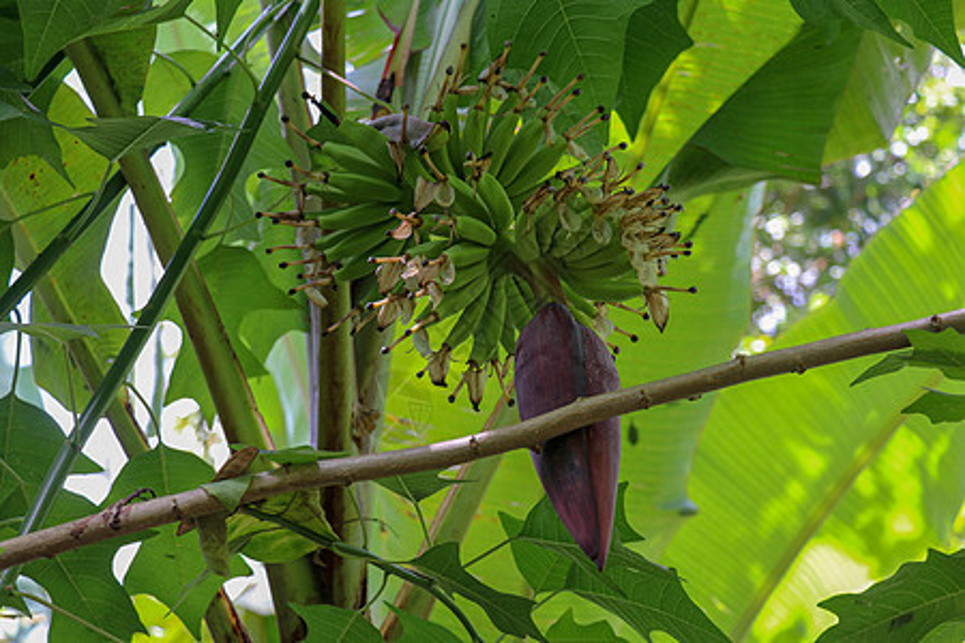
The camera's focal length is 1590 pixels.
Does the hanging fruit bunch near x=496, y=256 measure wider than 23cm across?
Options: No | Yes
Yes

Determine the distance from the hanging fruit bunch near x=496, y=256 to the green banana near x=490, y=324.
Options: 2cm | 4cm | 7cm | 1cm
7cm

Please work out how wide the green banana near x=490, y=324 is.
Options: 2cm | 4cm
2cm

